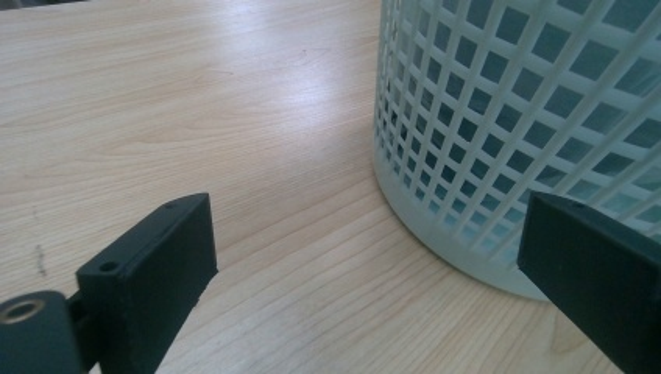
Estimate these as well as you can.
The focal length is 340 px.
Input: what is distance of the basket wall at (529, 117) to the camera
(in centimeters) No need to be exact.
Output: approximately 11 cm
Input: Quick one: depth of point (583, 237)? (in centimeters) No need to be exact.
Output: approximately 7 cm
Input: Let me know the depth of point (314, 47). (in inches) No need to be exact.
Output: approximately 13 in
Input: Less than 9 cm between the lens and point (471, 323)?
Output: no
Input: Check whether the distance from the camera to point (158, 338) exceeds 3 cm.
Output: yes
